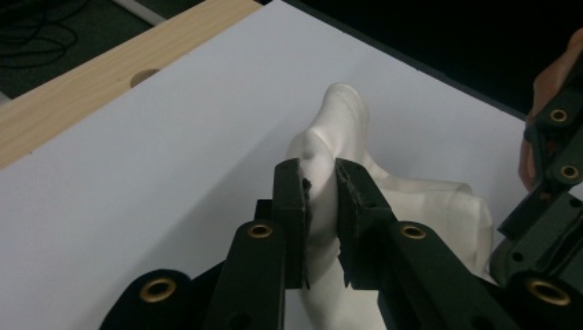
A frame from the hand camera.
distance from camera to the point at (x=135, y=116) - 318mm
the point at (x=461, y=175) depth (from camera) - 333mm
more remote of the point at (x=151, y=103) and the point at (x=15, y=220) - the point at (x=151, y=103)
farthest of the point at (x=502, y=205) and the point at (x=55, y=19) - the point at (x=55, y=19)
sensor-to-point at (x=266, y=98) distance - 357mm
